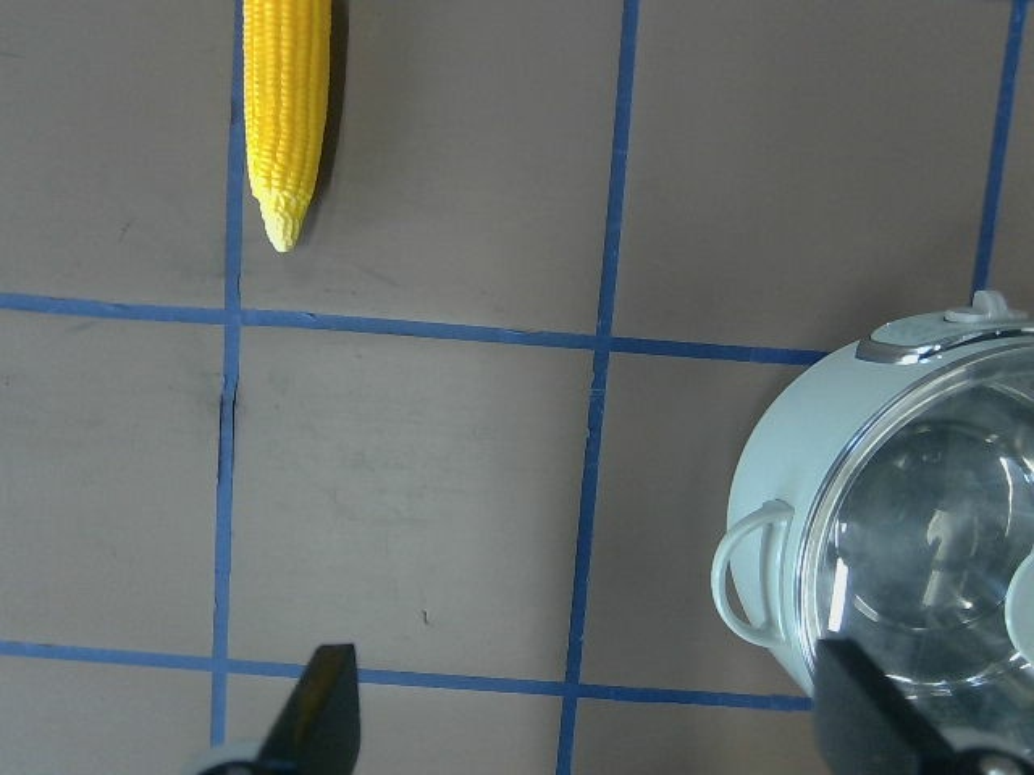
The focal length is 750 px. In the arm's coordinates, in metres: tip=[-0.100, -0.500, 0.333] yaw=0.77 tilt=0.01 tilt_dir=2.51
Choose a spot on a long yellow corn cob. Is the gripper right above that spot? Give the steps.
Long yellow corn cob: at (285, 31)
Where the gripper would land: (541, 429)
Offset right in the image ≈ -0.144 m
Offset up in the image ≈ 0.237 m
Image right, in the arm's axes = (cos(yaw), sin(yaw)) = (cos(0.77), sin(0.77)) = (0.718, 0.696)
Image up, in the arm's axes = (-sin(yaw), cos(yaw)) = (-0.696, 0.718)
Move = offset right * image right + offset up * image up = -0.144 * (0.718, 0.696) + 0.237 * (-0.696, 0.718) = (-0.268, 0.070) m
New position = tip + move = (-0.100, -0.500) + (-0.268, 0.070) = (-0.368, -0.430) m
Distance to move = sqrt((-0.268)^2 + 0.070^2) = 0.277 m
Lined up (within 0.02 m)? 0.277 >= 0.02, so no
